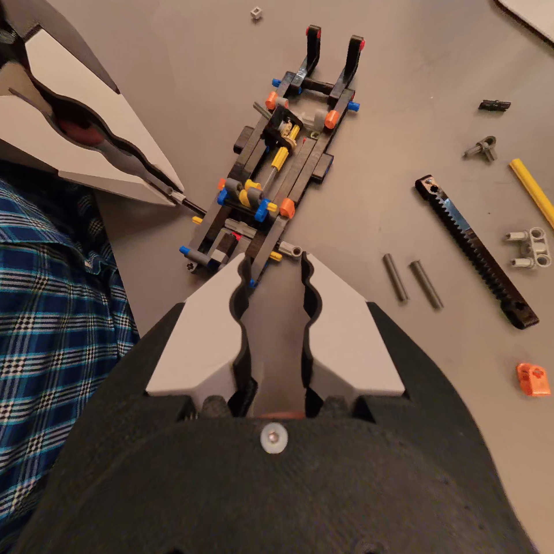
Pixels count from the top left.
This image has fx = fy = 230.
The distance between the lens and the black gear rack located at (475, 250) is 13.5 cm.
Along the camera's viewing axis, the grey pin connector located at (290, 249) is 15.5 cm out.
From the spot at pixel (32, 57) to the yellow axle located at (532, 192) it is 29.6 cm.
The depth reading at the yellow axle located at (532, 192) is 14.1 cm.
